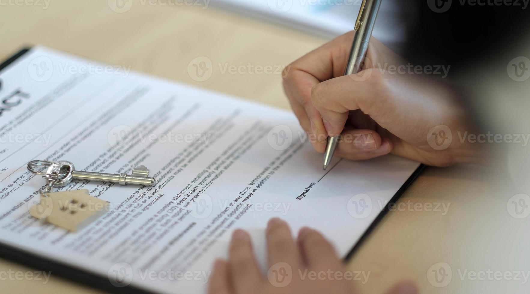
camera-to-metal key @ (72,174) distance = 378 millimeters.
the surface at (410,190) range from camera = 387 millimeters.
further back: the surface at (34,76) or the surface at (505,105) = The surface at (34,76).
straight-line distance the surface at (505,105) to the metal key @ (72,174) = 255 millimeters.
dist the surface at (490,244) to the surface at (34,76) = 324 millimeters.
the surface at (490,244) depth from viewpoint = 355 millimeters.
